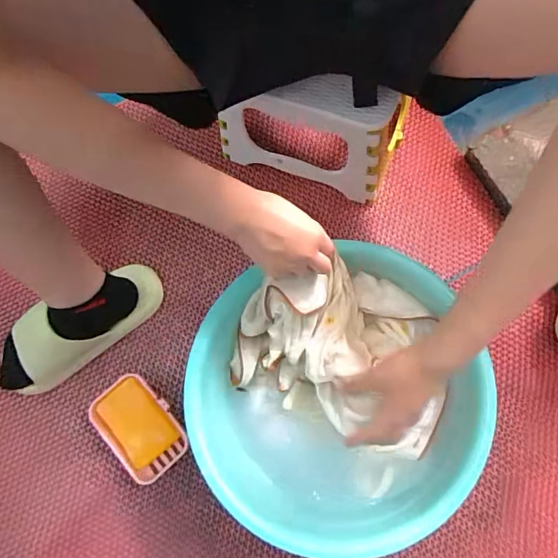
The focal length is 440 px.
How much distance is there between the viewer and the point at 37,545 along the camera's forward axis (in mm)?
585

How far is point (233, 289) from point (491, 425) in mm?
311

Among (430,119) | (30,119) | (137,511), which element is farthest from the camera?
(430,119)

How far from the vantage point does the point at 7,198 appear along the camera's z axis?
1.385ft

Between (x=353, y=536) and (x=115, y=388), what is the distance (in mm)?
352

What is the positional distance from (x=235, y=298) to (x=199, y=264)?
17.5 centimetres

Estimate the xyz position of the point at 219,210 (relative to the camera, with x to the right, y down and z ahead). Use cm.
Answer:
(-5.1, -6.0, 38.8)

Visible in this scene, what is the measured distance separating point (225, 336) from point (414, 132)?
0.431 metres

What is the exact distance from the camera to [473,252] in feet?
2.038

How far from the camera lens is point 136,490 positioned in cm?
59.3

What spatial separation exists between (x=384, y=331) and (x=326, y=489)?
19.1 cm

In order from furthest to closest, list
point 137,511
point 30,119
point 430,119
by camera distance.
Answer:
point 430,119 → point 137,511 → point 30,119

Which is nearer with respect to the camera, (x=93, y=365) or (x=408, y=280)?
(x=408, y=280)

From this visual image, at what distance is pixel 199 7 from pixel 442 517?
525 mm

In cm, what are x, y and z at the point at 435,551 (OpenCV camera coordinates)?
(19.9, 34.4, 54.2)

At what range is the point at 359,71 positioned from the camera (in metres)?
0.416

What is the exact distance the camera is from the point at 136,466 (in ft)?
1.862

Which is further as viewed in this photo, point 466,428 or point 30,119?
point 466,428

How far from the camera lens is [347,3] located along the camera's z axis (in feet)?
1.238

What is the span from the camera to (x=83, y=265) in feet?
1.708

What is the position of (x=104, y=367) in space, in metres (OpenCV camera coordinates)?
(-0.245, 0.126, 0.636)

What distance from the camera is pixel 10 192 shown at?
42.4 cm

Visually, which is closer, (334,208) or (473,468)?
(473,468)
